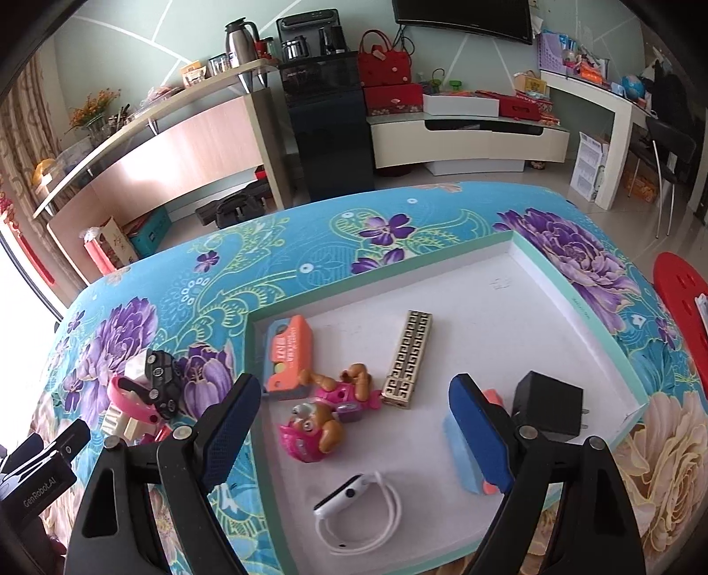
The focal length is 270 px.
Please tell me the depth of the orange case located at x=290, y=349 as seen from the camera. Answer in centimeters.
21.1cm
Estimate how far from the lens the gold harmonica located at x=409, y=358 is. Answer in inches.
7.7in
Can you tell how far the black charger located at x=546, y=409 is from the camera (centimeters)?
13.6cm
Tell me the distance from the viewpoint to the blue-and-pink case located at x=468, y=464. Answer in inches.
5.3in
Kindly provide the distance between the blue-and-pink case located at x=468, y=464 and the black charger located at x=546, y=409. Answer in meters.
0.064m
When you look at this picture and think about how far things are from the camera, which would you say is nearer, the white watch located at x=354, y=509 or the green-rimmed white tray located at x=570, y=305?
the white watch
